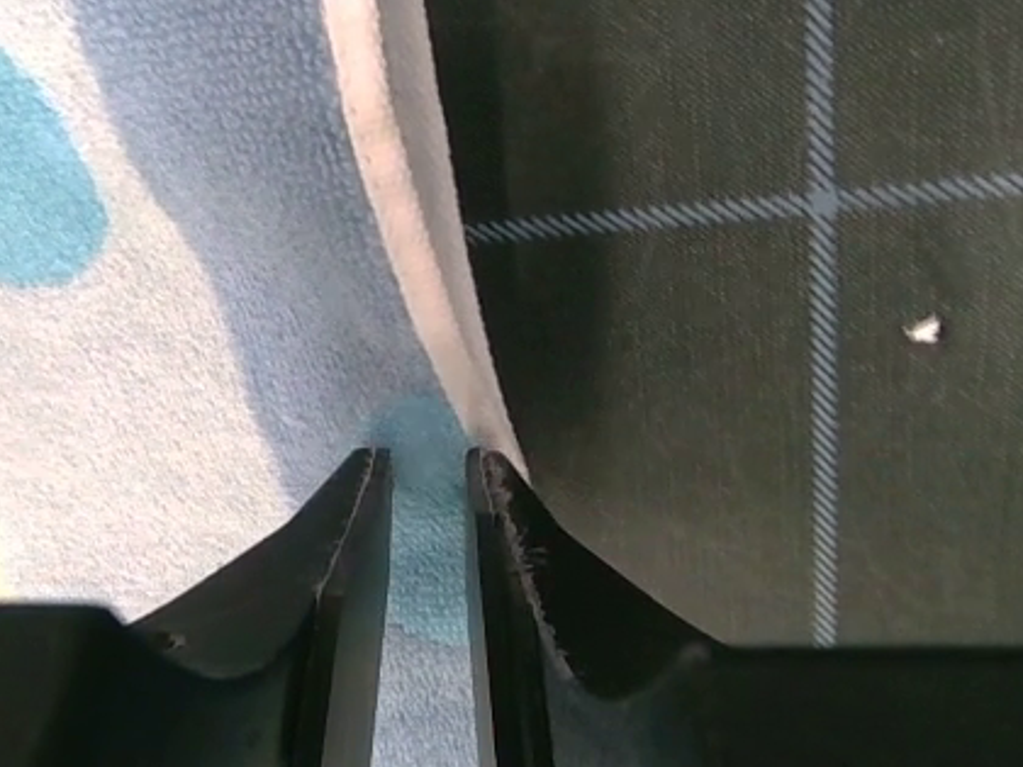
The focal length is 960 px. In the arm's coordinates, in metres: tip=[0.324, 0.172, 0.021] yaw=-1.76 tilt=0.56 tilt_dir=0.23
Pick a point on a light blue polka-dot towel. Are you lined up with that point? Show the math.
Light blue polka-dot towel: at (66, 232)
Spot straight below the gripper: (424, 474)
Offset right in the image ≈ -0.054 m
Offset up in the image ≈ 0.037 m
Image right, in the arm's axes = (cos(yaw), sin(yaw)) = (cos(-1.76), sin(-1.76)) = (-0.188, -0.982)
Image up, in the arm's axes = (-sin(yaw), cos(yaw)) = (0.982, -0.188)
Move = offset right × image right + offset up × image up = -0.054 × (-0.188, -0.982) + 0.037 × (0.982, -0.188) = (0.046, 0.046) m
New position = tip + move = (0.324, 0.172) + (0.046, 0.046) = (0.370, 0.218) m
Distance to move = √(0.046² + 0.046²) = 0.065 m
Lined up (within 0.02 m)? 0.065 ≥ 0.02, so no
